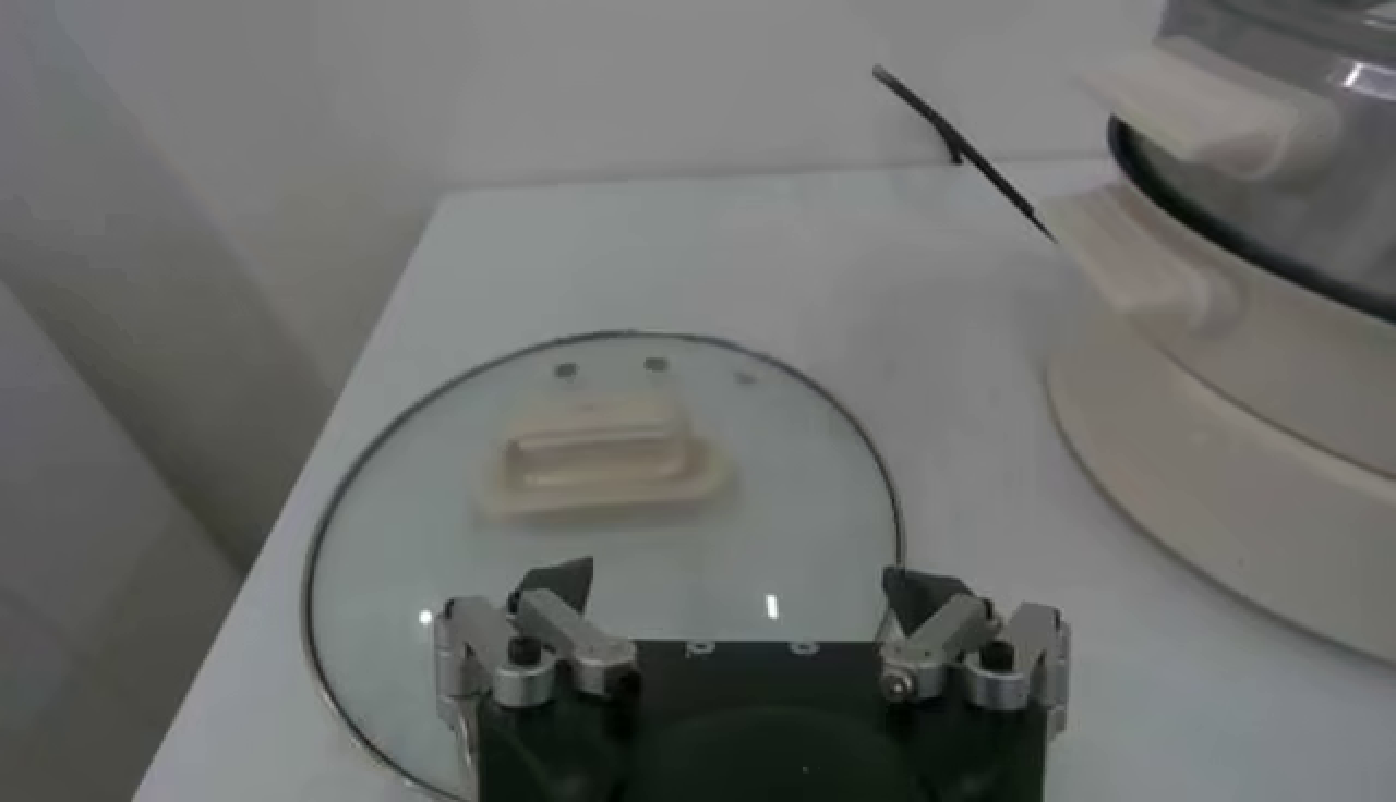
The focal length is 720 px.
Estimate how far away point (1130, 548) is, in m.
0.336
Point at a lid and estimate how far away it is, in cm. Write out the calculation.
Position in the image: (709, 482)
Endpoints: (306, 642), (860, 431)
Apparent span = sqrt((860 - 306)^2 + (642 - 431)^2) = 593 px
Real span: about 28.5 cm
Depth = focal length * real span / apparent span = 720 * 28.5 / 593 = 34.6 cm
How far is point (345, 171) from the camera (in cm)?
60.7
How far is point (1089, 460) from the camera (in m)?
0.360
